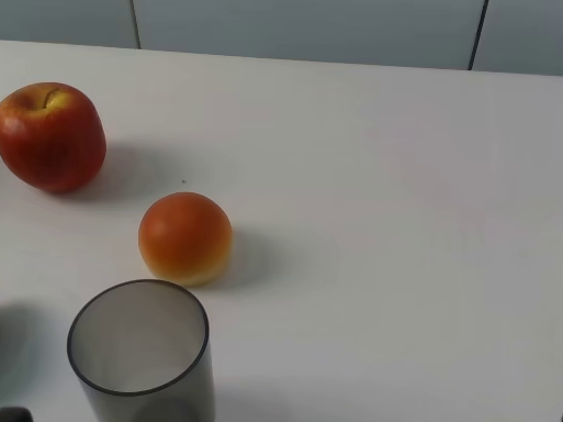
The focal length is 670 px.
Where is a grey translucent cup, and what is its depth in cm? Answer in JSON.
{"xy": [144, 367], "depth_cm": 39.6}
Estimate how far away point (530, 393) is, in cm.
41.8
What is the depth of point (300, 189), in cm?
52.8
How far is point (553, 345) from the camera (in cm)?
44.1
